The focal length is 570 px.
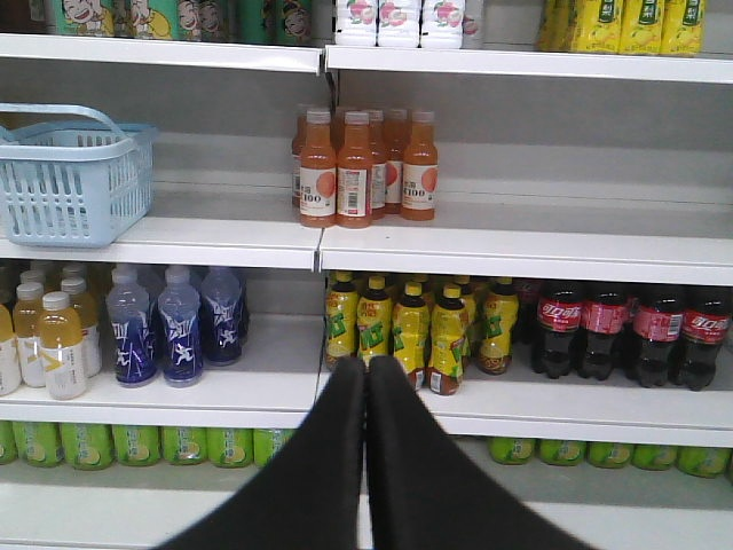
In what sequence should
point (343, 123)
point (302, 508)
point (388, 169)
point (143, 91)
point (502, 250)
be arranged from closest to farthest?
1. point (302, 508)
2. point (502, 250)
3. point (343, 123)
4. point (388, 169)
5. point (143, 91)

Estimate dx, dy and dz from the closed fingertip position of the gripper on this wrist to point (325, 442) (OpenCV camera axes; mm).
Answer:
(-6, -3, -38)

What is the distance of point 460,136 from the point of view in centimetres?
117.7

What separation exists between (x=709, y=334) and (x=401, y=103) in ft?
2.39

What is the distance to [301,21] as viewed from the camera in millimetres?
1026

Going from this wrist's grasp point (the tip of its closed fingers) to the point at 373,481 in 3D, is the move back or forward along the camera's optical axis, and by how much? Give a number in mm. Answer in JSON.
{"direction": "back", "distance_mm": 18}

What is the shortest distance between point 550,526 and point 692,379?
3.952 feet

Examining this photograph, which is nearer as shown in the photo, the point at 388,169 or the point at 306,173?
the point at 306,173

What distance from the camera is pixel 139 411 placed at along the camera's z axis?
98.4 centimetres

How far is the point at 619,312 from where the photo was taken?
1.06 metres

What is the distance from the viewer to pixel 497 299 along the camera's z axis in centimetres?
106.8

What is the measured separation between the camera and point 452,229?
3.328 ft

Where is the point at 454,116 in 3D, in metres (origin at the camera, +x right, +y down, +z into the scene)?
(0.185, -0.293, 1.165)

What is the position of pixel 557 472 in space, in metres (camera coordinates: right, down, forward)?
(0.416, 0.461, 1.226)

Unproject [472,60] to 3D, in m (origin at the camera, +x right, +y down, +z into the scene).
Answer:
(0.149, -0.273, 0.779)

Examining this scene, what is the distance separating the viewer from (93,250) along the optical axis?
871 millimetres

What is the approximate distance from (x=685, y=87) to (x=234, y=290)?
3.200 feet

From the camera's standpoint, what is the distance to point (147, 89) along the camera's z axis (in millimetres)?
1152

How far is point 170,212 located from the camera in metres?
1.05

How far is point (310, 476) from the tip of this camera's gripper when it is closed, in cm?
4.7

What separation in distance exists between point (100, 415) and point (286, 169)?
585 millimetres

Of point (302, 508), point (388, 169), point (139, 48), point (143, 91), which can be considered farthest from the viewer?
point (143, 91)

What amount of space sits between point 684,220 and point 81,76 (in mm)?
1232

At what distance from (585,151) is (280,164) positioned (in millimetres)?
637

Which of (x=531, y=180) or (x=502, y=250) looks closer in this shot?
(x=502, y=250)

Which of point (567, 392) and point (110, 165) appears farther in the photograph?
point (567, 392)

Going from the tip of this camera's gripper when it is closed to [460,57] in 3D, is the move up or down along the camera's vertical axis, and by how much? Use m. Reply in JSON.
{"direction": "up", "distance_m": 0.306}
